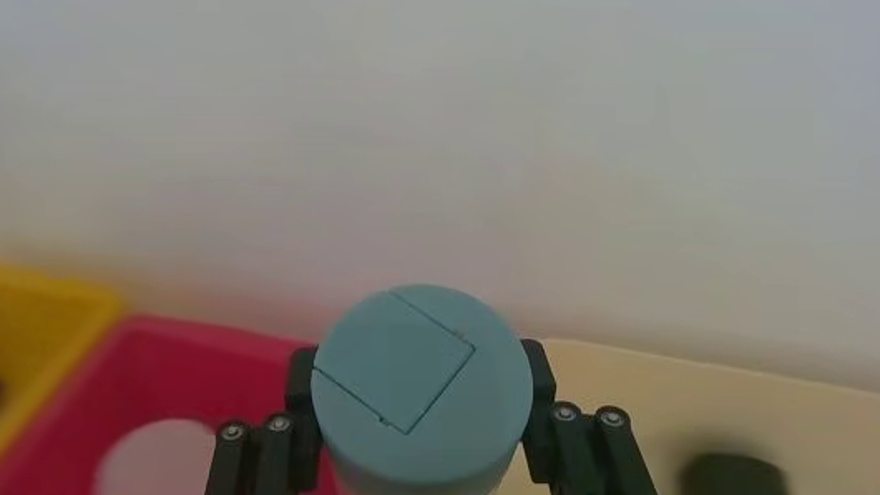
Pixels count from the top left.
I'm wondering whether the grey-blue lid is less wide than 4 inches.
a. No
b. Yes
b. Yes
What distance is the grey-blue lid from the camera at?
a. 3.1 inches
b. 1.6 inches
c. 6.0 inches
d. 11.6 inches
c. 6.0 inches
